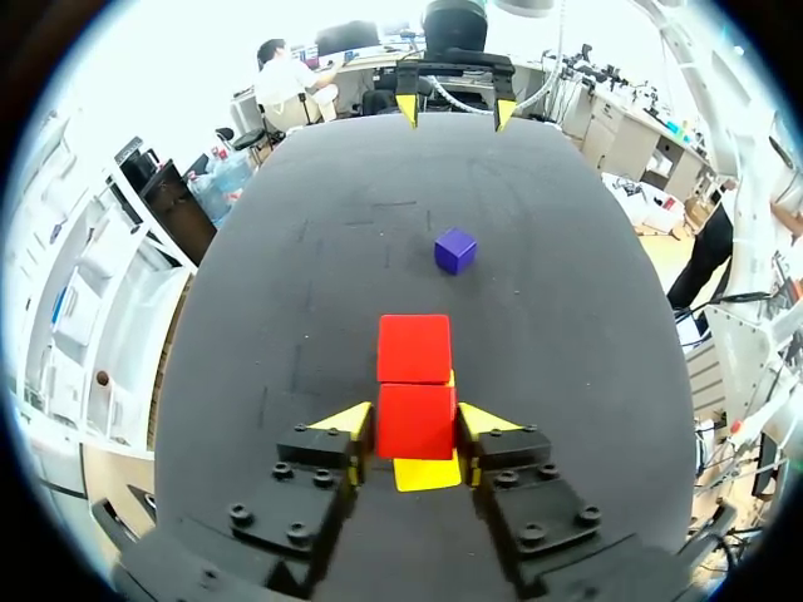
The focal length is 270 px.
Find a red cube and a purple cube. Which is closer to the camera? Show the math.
Red cube: pixel (417, 413), depth: about 9.6 cm
Purple cube: pixel (456, 247), depth: about 25.2 cm
Compare the depths: 9.6 < 25.2
Answer: red cube
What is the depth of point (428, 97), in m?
1.587
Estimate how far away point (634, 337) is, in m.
0.223
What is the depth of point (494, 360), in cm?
22.6
